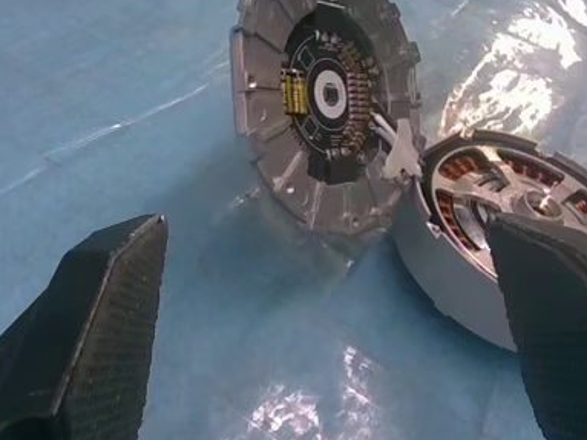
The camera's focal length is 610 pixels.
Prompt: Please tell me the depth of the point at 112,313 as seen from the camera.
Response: I'd say 3.0 inches.

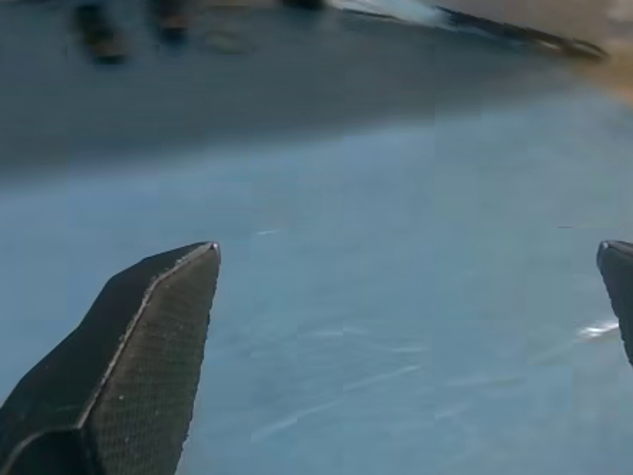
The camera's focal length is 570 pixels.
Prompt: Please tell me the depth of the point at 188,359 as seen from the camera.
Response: I'd say 3.6 inches.

